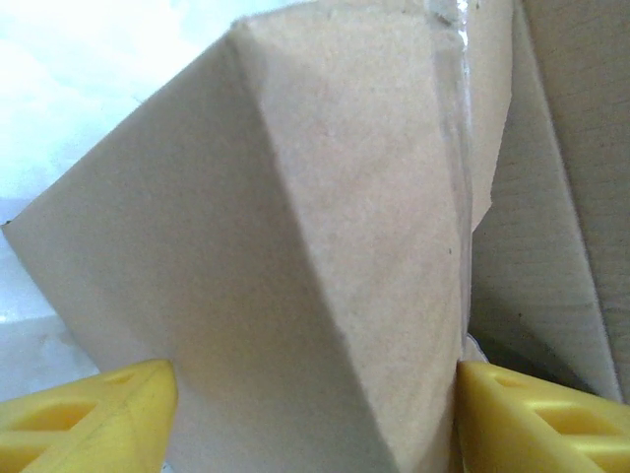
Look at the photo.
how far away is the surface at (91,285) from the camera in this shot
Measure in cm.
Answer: 11.6
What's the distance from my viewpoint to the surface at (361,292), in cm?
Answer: 6.8
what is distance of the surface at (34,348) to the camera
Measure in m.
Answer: 0.157
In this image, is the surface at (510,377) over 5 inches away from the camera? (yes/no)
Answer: no
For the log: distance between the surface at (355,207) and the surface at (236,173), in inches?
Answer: 0.9
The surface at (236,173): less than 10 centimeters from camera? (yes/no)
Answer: yes
